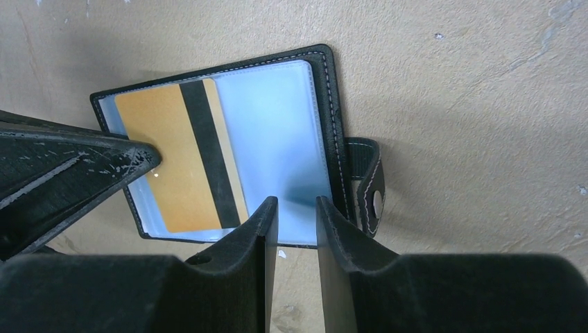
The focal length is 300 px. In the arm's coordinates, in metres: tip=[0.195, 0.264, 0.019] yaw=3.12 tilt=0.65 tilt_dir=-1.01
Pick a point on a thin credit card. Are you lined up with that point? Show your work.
Thin credit card: at (172, 117)
Where the gripper would land if it went straight down: (300, 197)
Offset right in the image ≈ -0.072 m
Offset up in the image ≈ 0.037 m
Image right, in the arm's axes = (cos(yaw), sin(yaw)) = (cos(3.12), sin(3.12)) = (-1.000, 0.022)
Image up, in the arm's axes = (-sin(yaw), cos(yaw)) = (-0.022, -1.000)
Move = offset right × image right + offset up × image up = -0.072 × (-1.000, 0.022) + 0.037 × (-0.022, -1.000) = (0.071, -0.039) m
New position = tip + move = (0.195, 0.264) + (0.071, -0.039) = (0.266, 0.225) m
Distance to move = √(0.071² + (-0.039)²) = 0.081 m
Lined up (within 0.02 m)? 0.081 ≥ 0.02, so no
